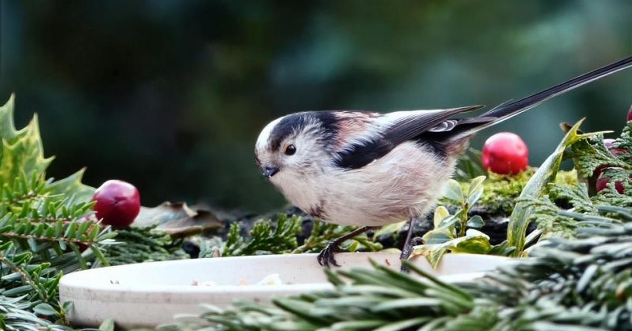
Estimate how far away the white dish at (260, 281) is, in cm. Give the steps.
Opposite edges: (58, 298), (513, 261)
Real span ≈ 12.4 cm
Span in the image = √((513 - 58)² + (298 - 261)²) = 457 px
Focal length ≈ 6980 px
Distance = focal length × real span / span in the image = 6980 × 12.4 / 457 = 189.4 cm
